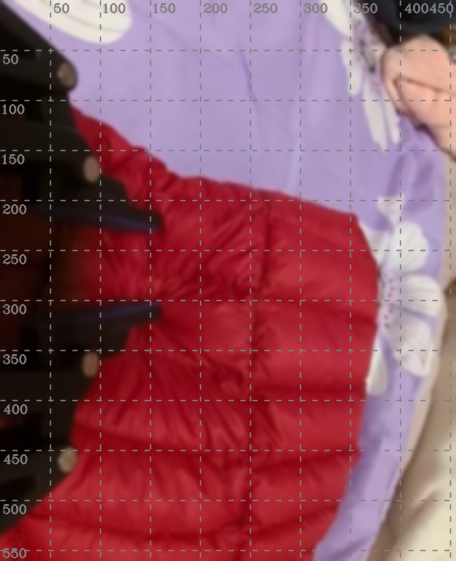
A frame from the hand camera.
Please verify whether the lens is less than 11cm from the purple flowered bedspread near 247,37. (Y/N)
N
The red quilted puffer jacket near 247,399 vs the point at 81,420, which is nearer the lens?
the point at 81,420
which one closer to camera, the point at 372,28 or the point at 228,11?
the point at 228,11
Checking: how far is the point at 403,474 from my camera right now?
approximately 32.6cm
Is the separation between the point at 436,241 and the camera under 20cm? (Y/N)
N
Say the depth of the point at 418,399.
approximately 31.0cm
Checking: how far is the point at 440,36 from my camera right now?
approximately 29.5cm
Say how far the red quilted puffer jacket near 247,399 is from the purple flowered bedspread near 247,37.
approximately 20.1cm
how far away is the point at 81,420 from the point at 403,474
approximately 43.0cm
